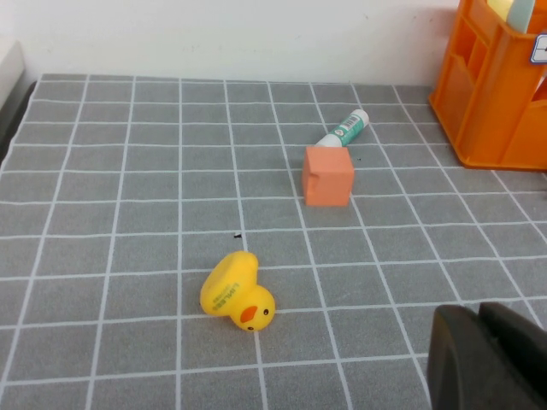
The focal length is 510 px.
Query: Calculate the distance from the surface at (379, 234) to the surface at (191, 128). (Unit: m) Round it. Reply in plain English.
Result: Measured in 3D, the distance from the surface at (379, 234) to the surface at (191, 128) is 0.22 metres.
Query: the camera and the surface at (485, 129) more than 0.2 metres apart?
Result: yes
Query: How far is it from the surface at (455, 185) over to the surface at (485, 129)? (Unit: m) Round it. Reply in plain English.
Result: The surface at (455, 185) and the surface at (485, 129) sit about 0.06 metres from each other.
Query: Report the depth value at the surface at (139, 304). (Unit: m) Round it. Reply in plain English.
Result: Seen from the camera, the surface at (139, 304) lies at a depth of 0.35 metres.
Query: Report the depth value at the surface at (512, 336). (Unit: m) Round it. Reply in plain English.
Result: Looking through the camera, the surface at (512, 336) is about 0.10 metres away.
